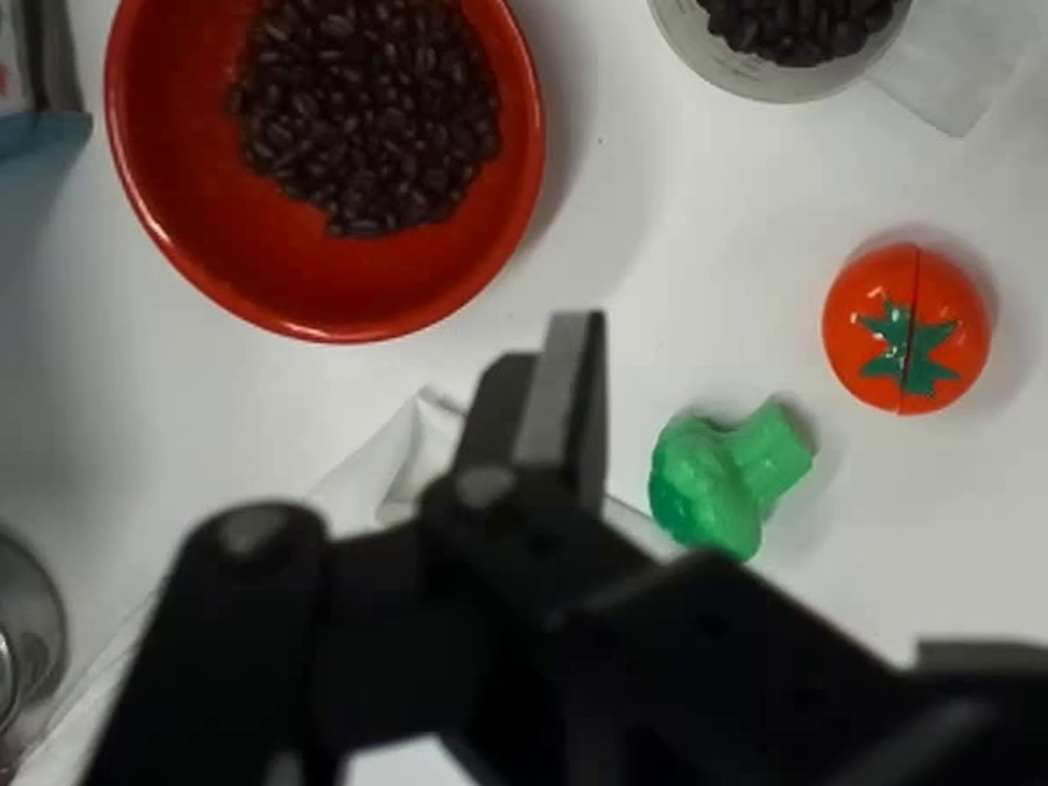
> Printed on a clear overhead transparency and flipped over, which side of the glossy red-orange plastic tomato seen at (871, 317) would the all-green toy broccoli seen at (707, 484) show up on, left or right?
right
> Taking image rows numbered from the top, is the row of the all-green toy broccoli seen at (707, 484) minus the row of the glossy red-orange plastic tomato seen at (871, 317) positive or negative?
positive
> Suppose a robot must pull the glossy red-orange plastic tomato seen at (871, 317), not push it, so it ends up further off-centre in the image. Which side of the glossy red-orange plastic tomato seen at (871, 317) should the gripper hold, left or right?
right
